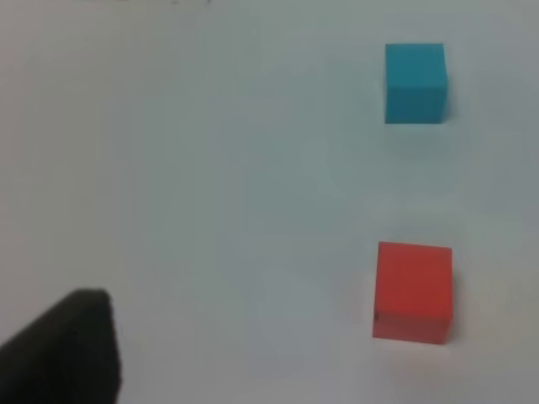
the small matte red cube at pixel (413, 302) physical width: 3.8 cm
the blue cube at pixel (415, 65) width estimate: 4.0 cm
sensor-to-small matte red cube at pixel (413, 302) distance: 33.0 cm
